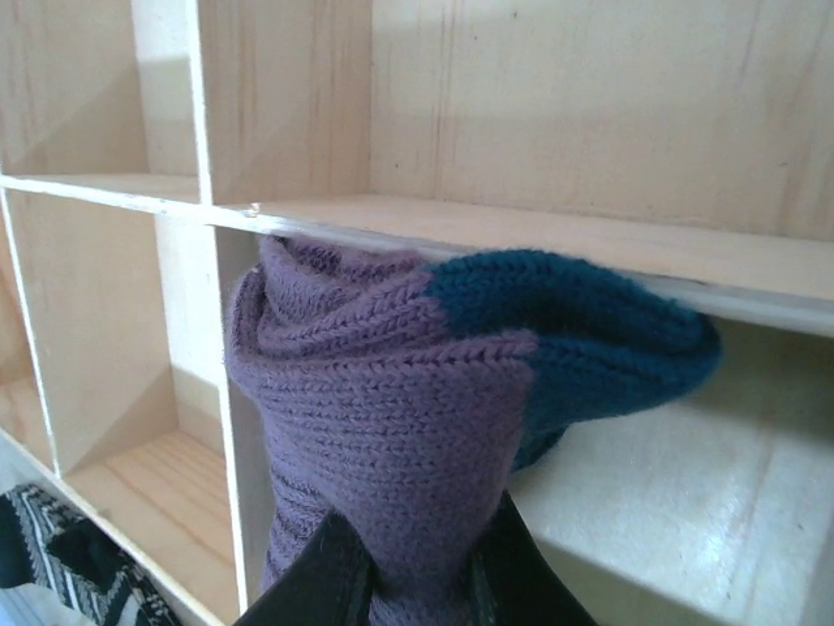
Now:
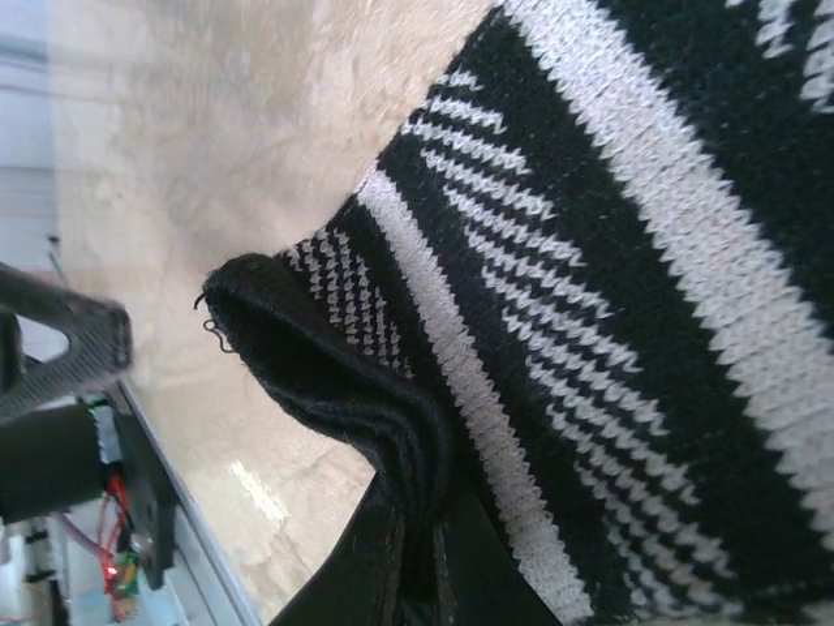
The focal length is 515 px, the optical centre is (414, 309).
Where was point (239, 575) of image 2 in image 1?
out of view
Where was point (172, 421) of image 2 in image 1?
out of view
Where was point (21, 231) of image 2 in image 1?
out of view
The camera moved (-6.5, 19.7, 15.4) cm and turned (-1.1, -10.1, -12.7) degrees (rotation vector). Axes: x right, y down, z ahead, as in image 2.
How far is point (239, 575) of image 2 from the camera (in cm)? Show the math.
Same point in image 1: out of view, so can't triangulate
Estimated depth: about 20.3 cm
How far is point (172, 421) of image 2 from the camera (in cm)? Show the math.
Same point in image 1: out of view, so can't triangulate
Estimated depth: about 25.3 cm
